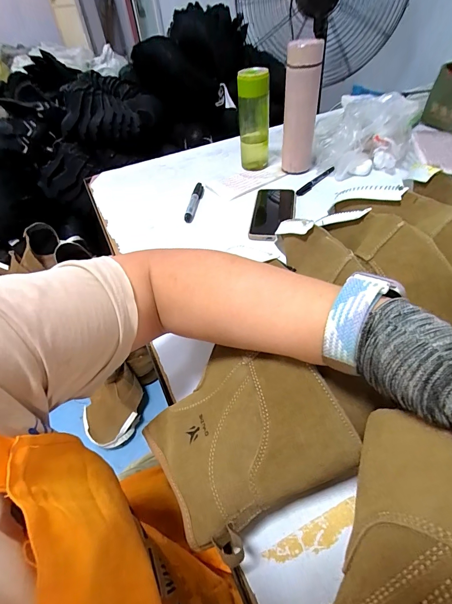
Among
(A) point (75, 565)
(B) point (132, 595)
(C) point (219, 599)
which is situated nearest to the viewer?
(A) point (75, 565)

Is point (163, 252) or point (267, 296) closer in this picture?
point (267, 296)

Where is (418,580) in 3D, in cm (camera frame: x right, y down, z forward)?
(7.5, 10.8, 12.3)

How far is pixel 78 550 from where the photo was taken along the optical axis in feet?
0.602

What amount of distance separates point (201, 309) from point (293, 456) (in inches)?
5.14

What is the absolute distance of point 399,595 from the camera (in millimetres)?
124

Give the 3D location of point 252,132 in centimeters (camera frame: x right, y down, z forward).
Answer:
(6.6, -41.7, 78.2)

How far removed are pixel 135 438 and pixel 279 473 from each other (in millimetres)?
1019

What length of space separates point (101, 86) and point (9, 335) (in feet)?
6.155

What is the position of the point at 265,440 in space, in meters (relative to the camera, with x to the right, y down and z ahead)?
(0.030, 0.105, 0.240)

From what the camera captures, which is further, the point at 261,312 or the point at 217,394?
the point at 217,394

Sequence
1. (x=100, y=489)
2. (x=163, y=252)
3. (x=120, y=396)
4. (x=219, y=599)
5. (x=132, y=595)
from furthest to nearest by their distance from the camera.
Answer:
(x=120, y=396), (x=219, y=599), (x=163, y=252), (x=100, y=489), (x=132, y=595)

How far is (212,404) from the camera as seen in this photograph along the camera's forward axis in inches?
11.01

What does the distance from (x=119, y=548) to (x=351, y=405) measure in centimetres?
19.1

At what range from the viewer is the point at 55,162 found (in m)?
1.570

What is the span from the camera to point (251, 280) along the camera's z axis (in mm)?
244

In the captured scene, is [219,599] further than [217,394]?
Yes

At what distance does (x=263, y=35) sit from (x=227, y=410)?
1910mm

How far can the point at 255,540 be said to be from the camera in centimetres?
26.9

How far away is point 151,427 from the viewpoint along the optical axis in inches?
12.21

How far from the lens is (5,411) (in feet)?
0.624

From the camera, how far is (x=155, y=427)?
30.8 cm

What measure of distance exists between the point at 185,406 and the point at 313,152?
0.656 meters
